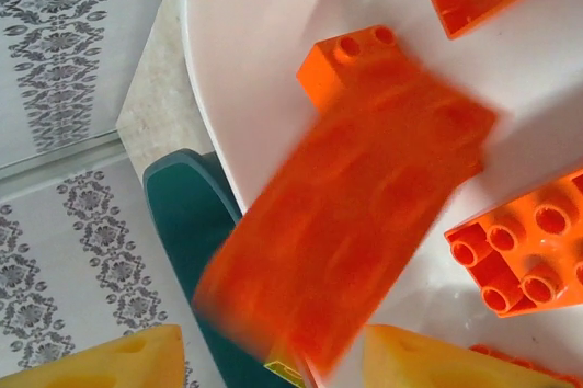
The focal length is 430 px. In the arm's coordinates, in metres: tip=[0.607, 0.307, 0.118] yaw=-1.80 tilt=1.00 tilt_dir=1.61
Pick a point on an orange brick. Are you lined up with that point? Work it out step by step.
Orange brick: pixel (346, 221)
Where the gripper would land, going straight down: (487, 211)
Offset right in the picture ≈ -0.018 m
Offset up in the picture ≈ 0.003 m
Picture right, in the arm's axes = (cos(yaw), sin(yaw)) = (cos(-1.80), sin(-1.80)) = (-0.227, -0.974)
Picture up, in the arm's axes = (-sin(yaw), cos(yaw)) = (0.974, -0.227)
Move = offset right * picture right + offset up * picture up = -0.018 * (-0.227, -0.974) + 0.003 * (0.974, -0.227) = (0.007, 0.017) m
Target = tip + move = (0.607, 0.307) + (0.007, 0.017) = (0.614, 0.324) m
Distance to move = sqrt(0.007^2 + 0.017^2) = 0.018 m
Lined up (within 0.02 m)? 0.018 < 0.02, so yes
